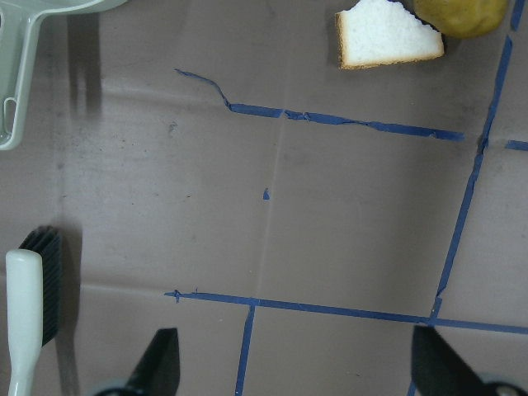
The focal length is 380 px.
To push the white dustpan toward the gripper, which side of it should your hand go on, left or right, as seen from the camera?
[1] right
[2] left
2
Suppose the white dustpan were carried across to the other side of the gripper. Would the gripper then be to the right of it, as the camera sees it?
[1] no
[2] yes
1
